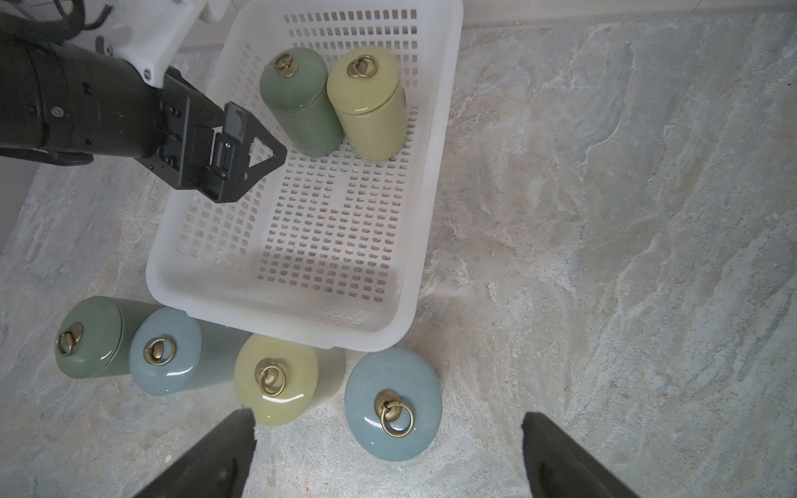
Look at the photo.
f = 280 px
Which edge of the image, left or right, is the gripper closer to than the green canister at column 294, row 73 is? right
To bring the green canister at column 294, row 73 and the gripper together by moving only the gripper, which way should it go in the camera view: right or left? left
